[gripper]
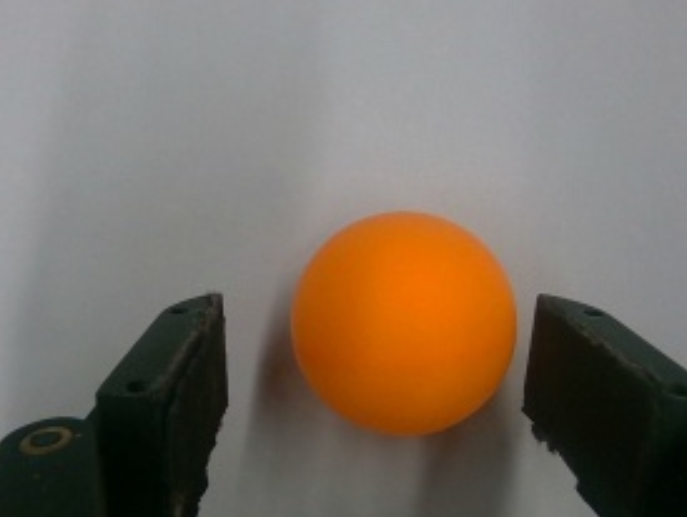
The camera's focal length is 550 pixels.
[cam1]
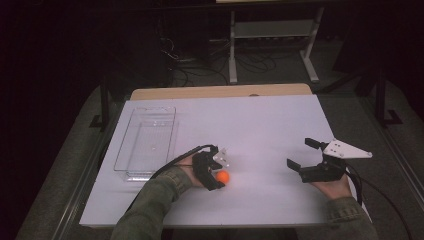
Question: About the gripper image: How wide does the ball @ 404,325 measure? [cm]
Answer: approximately 3.9 centimetres

